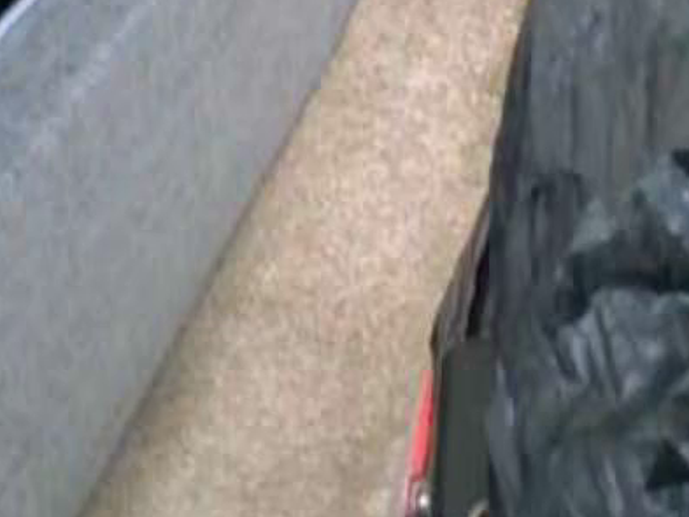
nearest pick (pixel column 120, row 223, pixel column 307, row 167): pixel column 120, row 223
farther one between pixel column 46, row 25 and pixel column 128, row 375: pixel column 128, row 375
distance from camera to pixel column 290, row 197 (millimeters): 591
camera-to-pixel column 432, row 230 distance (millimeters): 576
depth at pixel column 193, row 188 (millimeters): 499
